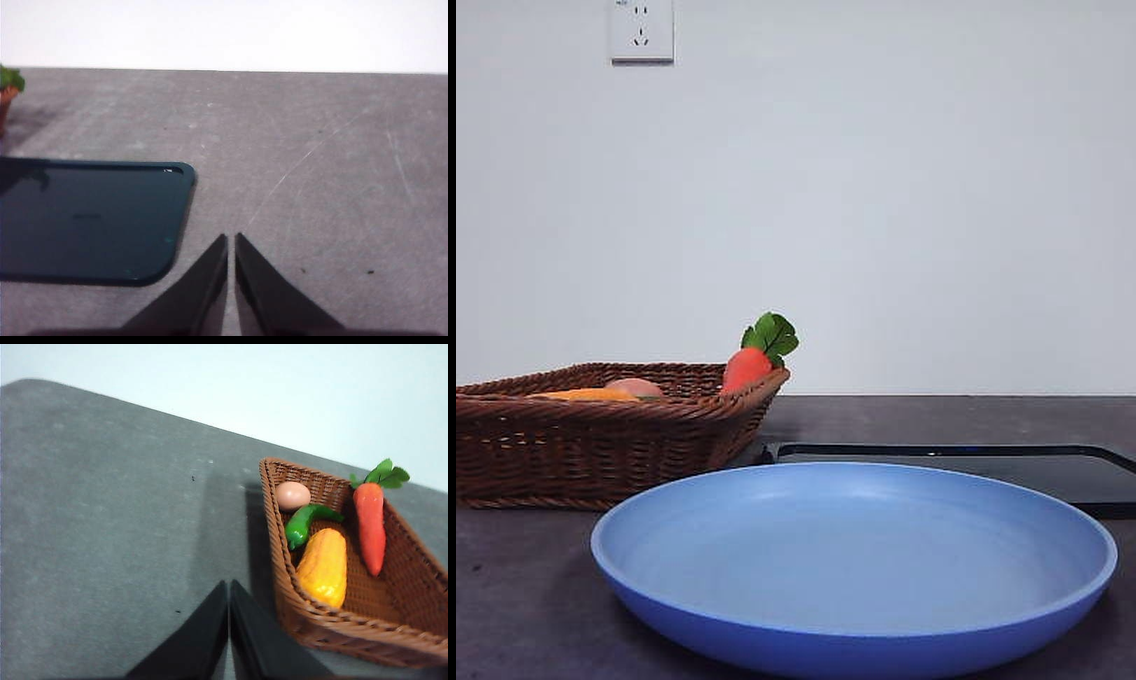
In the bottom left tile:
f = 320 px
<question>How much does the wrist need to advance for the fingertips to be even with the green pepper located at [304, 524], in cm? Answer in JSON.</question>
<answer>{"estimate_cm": 24.1}</answer>
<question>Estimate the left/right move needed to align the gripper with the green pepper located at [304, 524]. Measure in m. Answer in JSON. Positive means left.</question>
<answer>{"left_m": -0.088}</answer>
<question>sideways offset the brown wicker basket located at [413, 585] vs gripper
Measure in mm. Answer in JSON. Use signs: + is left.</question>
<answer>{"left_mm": -197}</answer>
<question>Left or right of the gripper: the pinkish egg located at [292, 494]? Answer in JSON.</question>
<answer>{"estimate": "right"}</answer>
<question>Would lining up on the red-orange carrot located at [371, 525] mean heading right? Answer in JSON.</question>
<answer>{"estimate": true}</answer>
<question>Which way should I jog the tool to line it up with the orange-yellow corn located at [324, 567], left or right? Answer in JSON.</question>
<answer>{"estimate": "right"}</answer>
